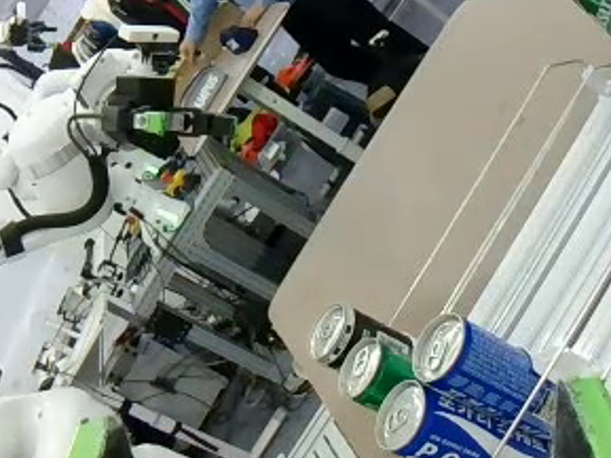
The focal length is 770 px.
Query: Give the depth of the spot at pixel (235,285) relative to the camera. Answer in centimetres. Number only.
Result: 301.7
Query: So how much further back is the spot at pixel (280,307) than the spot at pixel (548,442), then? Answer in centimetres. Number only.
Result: 63.6
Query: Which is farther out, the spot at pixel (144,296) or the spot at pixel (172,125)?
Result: spot at pixel (144,296)
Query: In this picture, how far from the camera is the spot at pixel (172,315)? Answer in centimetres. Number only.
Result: 287.9
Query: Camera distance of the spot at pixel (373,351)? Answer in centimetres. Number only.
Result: 58.3
